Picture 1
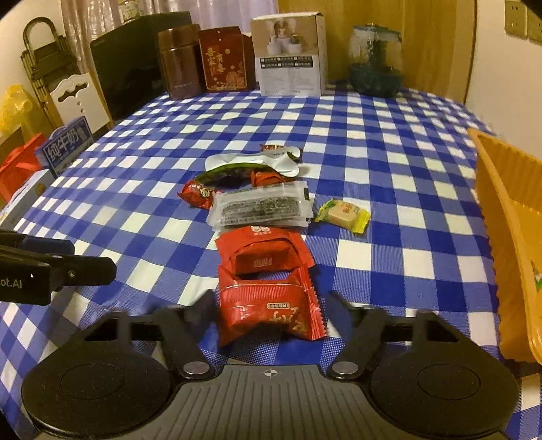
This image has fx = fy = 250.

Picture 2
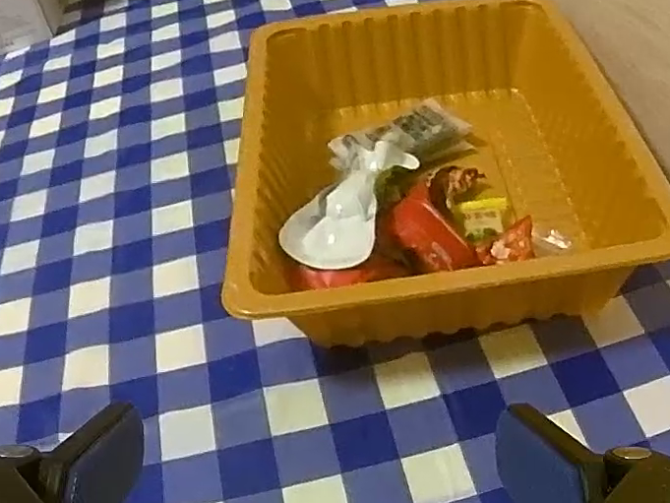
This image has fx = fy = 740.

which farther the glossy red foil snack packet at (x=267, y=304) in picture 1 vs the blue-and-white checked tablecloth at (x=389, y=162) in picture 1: the blue-and-white checked tablecloth
